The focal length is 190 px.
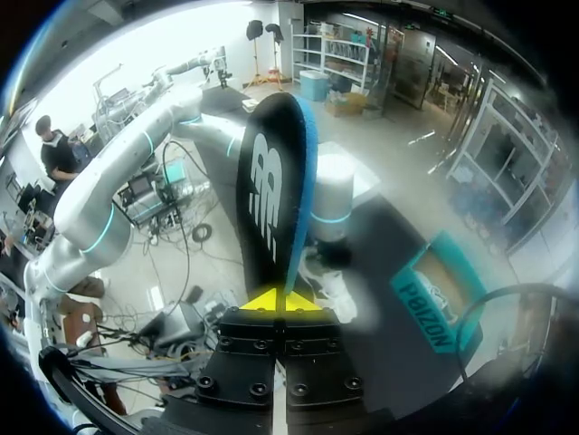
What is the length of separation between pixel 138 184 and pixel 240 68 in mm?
3881

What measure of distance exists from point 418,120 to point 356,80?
1923 mm

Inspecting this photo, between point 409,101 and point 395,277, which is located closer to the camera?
point 395,277

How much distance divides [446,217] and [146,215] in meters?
3.481

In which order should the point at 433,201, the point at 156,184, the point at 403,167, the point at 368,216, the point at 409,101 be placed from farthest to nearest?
1. the point at 409,101
2. the point at 403,167
3. the point at 433,201
4. the point at 156,184
5. the point at 368,216

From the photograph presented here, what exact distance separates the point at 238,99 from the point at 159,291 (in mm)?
2010

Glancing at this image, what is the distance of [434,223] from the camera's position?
5.552ft

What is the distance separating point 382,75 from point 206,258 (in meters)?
4.006

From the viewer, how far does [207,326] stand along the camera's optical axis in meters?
1.068

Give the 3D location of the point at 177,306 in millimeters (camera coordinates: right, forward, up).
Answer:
(-657, 970, -542)

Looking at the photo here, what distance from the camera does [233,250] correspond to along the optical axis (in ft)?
5.128

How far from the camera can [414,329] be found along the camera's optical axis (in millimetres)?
501

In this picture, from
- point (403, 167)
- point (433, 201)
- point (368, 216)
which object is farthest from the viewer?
point (403, 167)

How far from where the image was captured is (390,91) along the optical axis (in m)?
2.829

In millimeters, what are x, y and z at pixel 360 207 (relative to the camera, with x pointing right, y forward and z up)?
(353, 825, 57)

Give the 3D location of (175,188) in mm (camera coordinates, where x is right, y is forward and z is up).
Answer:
(-1189, 1862, 339)

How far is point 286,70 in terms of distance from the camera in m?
4.055

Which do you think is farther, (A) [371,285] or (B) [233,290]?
(B) [233,290]

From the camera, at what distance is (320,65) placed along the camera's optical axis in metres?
3.150

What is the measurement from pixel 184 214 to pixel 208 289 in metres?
0.860

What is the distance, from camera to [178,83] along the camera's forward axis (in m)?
2.872

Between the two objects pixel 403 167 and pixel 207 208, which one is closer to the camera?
pixel 207 208

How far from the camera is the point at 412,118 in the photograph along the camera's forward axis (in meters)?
3.260
